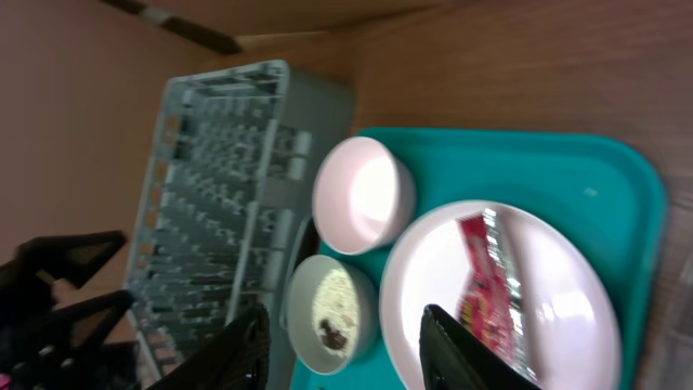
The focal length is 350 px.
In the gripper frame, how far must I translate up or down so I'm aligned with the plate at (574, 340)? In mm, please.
120 millimeters down

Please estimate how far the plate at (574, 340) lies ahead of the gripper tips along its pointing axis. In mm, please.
105 millimeters

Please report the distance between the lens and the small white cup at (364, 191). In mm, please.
401 millimeters

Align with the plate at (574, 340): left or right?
right

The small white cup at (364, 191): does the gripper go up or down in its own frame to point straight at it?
down

